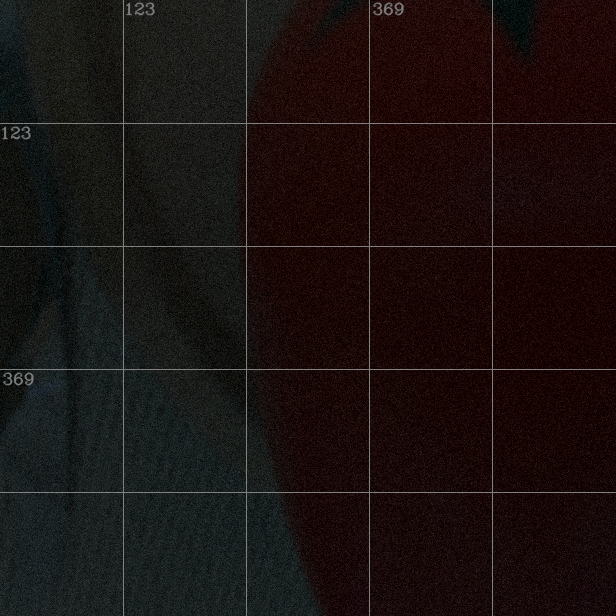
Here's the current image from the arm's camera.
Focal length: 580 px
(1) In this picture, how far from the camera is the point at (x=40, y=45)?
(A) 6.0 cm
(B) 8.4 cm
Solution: (B)
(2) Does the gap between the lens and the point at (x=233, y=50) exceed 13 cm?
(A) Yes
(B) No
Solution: (B)
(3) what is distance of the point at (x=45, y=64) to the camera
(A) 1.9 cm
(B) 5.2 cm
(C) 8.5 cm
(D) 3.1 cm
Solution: (C)
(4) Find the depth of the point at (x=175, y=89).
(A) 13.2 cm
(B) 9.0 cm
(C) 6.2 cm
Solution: (B)
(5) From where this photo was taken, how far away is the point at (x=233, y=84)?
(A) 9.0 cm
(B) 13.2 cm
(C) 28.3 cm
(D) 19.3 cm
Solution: (A)
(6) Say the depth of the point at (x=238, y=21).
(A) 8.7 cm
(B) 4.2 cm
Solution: (A)
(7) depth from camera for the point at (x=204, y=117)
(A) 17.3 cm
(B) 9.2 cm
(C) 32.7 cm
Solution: (B)
